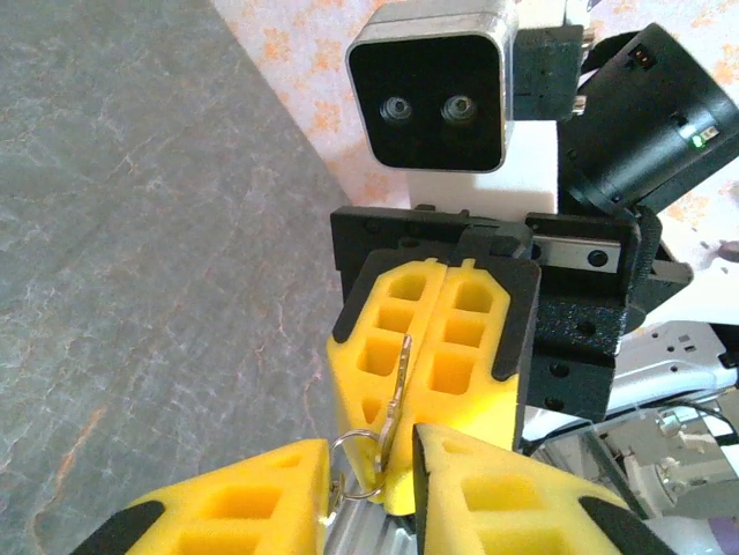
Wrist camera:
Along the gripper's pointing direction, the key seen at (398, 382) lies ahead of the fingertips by 0.018 m.
